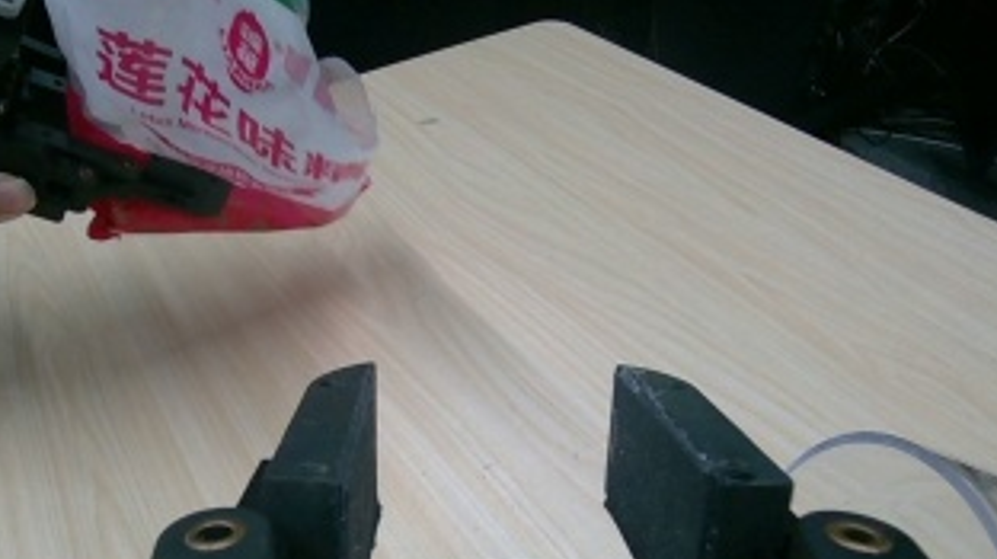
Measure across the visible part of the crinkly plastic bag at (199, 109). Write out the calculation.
True size ≈ 14.1 cm
Edge pixels: (71, 116), (365, 101)
Size in the image = sqrt((365 - 71)^2 + (116 - 101)^2) = 294 px
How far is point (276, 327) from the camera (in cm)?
39.0
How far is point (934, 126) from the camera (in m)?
1.583
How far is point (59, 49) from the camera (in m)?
0.284
